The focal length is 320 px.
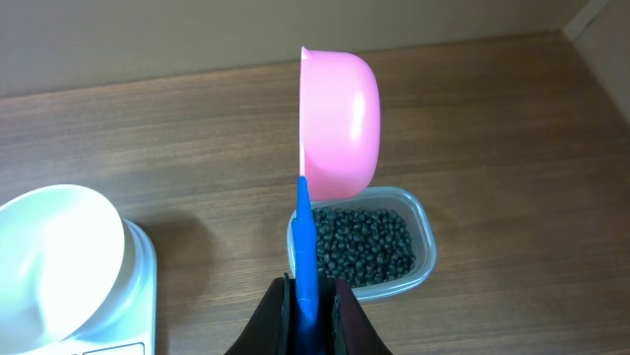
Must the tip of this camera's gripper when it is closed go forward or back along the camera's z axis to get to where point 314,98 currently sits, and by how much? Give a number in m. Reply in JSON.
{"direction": "forward", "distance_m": 0.033}

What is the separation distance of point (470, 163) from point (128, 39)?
1.795 ft

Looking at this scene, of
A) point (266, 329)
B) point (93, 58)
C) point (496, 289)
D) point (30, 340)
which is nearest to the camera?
point (266, 329)

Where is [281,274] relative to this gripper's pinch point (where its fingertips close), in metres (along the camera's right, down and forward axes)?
(-0.039, 0.090, 0.314)

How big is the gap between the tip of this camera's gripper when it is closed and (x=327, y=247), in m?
0.265

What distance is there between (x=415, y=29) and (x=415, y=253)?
0.390 m

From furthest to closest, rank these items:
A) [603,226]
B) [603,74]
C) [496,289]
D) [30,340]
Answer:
[603,74], [603,226], [496,289], [30,340]

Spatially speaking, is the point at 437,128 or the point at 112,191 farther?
the point at 437,128

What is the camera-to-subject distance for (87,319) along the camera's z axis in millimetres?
288

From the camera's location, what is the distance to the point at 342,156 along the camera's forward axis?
0.128 metres

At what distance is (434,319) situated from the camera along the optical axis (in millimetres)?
386

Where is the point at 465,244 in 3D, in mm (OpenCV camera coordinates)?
(206, 90, 427)

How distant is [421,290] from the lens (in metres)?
0.401

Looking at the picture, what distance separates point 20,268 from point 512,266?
0.596 m

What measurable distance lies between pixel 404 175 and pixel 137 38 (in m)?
0.450

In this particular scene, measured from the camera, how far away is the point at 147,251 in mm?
395

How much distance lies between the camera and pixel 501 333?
0.380 m

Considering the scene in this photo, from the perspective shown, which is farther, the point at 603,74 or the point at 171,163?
the point at 603,74

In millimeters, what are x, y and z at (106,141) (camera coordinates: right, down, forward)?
(-319, -55, 493)

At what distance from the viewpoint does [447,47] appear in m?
0.583

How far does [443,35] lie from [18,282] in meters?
0.712

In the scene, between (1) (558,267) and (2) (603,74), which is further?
(2) (603,74)

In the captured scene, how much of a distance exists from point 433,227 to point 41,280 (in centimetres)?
48.6

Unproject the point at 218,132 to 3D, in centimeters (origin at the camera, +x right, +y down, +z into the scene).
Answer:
(-14.7, -7.0, 50.0)

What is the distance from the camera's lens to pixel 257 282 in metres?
0.404

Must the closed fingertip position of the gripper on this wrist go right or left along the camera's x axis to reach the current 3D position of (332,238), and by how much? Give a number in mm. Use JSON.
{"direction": "right", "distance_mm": 23}

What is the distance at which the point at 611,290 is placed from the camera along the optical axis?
0.403 m
